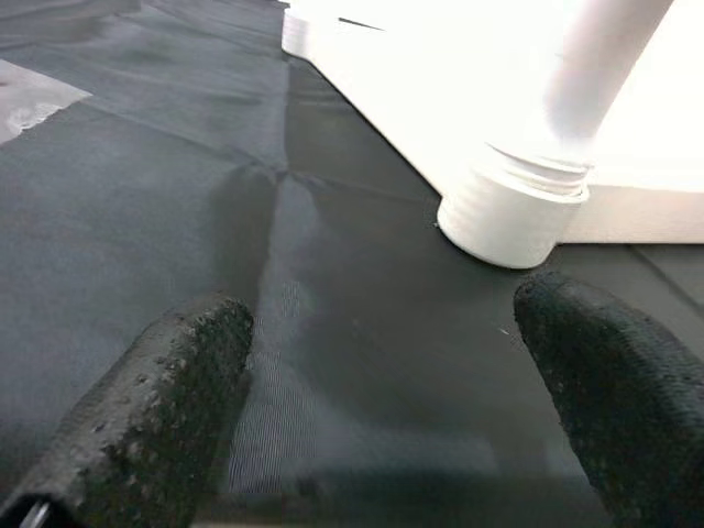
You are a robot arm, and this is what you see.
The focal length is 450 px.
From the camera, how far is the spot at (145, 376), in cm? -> 6.3 cm from the camera.
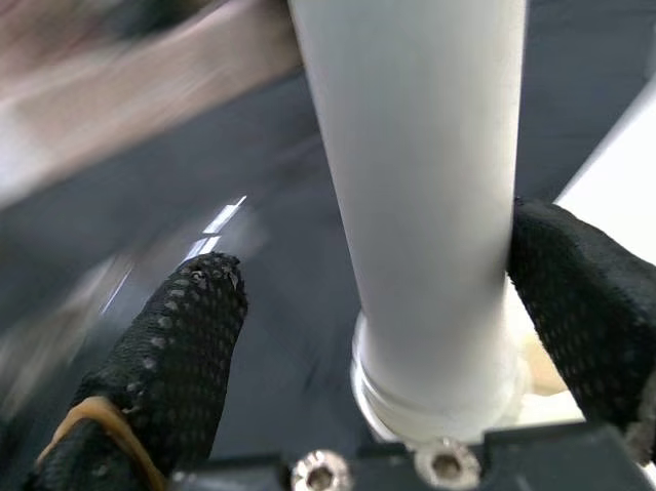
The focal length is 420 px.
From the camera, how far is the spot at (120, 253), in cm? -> 27.8 cm from the camera.
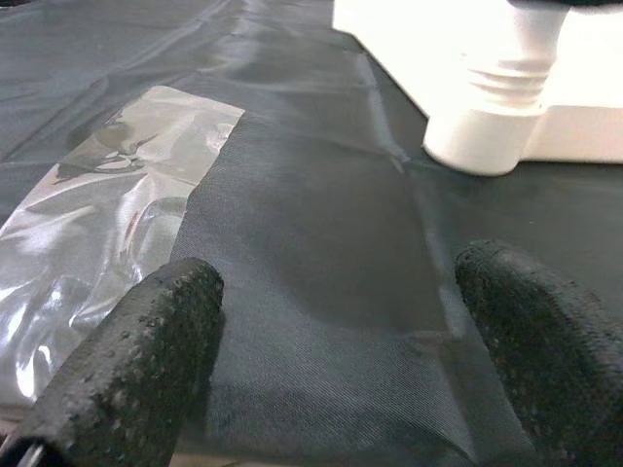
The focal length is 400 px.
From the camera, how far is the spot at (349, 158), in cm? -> 22.6 cm from the camera.
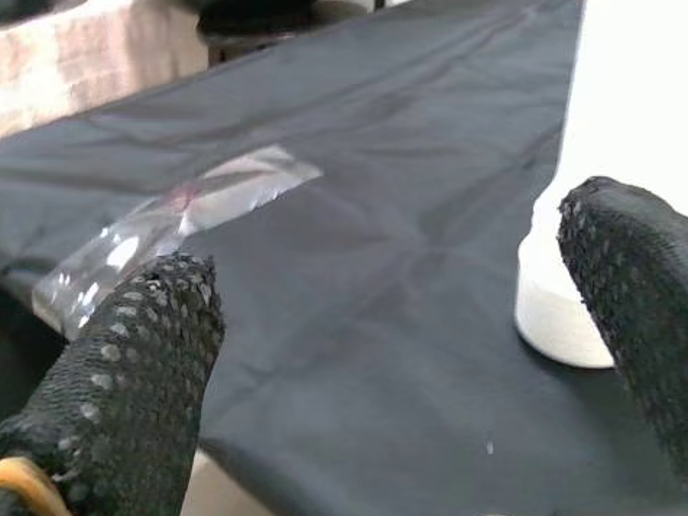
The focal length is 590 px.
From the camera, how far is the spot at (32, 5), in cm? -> 80.9 cm from the camera.
